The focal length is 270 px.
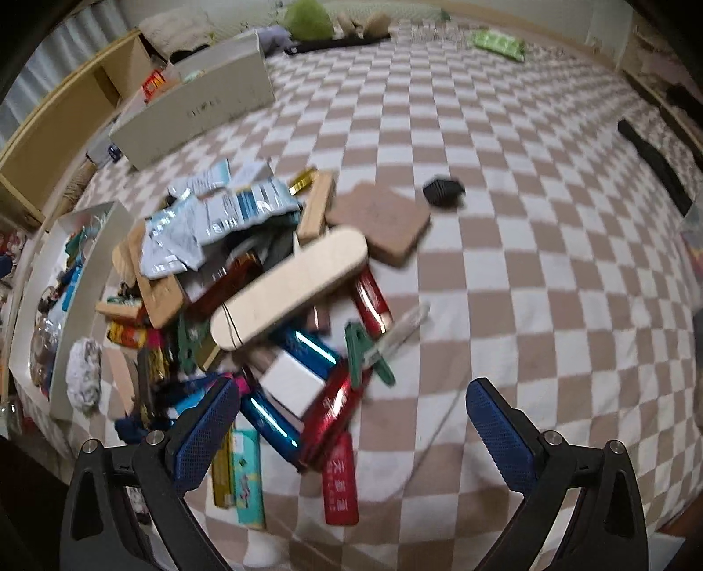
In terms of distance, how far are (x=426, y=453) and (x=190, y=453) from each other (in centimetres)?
15.0

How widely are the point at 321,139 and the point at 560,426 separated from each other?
0.39 m

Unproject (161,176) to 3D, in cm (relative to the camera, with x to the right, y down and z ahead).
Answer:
(-32.1, -21.0, 33.4)

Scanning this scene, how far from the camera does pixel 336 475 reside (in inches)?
6.07

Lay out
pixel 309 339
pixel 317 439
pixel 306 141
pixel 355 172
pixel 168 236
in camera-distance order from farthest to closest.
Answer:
pixel 306 141 > pixel 355 172 > pixel 168 236 > pixel 309 339 > pixel 317 439

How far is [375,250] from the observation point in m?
0.21

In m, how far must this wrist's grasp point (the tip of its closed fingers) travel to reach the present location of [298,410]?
0.07

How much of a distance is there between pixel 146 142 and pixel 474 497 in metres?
0.65

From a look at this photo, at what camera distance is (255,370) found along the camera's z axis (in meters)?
0.20

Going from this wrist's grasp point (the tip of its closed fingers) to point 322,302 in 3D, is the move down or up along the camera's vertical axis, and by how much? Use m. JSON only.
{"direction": "up", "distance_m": 0.036}

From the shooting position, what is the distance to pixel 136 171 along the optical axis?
36.2 centimetres

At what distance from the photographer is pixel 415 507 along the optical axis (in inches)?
5.65

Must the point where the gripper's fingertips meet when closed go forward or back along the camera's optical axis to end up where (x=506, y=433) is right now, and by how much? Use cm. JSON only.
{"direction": "back", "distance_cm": 5.7}

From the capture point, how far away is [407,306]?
0.20 m

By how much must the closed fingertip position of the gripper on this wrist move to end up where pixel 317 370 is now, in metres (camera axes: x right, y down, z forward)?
(-0.027, 0.011, 0.058)

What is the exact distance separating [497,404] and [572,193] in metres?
0.31

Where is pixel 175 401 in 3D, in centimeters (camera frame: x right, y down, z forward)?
(-15.3, 8.5, 18.6)

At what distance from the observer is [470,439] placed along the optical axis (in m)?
0.16

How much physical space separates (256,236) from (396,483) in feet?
0.74

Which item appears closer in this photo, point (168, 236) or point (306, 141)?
point (168, 236)

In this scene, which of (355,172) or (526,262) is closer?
(526,262)

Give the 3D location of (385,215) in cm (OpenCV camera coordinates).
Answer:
(2.7, -7.2, 21.7)

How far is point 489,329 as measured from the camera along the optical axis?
0.19 meters

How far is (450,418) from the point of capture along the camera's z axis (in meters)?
0.17

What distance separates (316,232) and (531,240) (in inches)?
7.77

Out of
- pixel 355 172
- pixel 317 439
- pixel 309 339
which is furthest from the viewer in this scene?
pixel 355 172

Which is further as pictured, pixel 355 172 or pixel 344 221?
pixel 355 172
